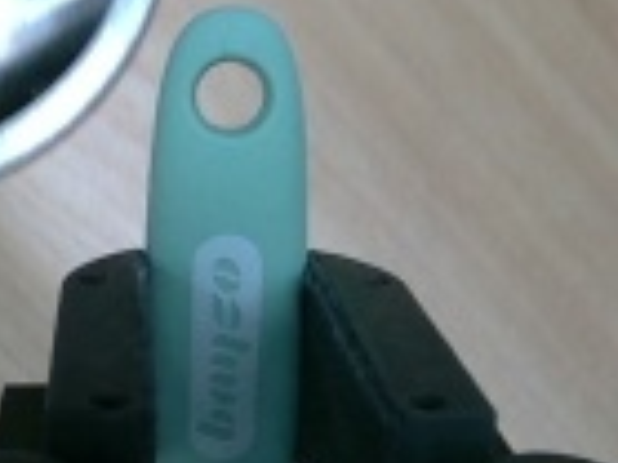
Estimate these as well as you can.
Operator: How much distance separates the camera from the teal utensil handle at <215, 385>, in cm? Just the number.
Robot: 10.0
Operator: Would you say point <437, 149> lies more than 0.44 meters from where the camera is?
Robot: nope
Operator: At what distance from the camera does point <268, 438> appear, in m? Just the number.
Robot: 0.102
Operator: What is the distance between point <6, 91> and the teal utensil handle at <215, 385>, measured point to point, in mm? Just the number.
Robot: 153
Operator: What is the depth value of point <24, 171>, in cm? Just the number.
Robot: 22.8
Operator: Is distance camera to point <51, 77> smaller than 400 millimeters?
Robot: yep
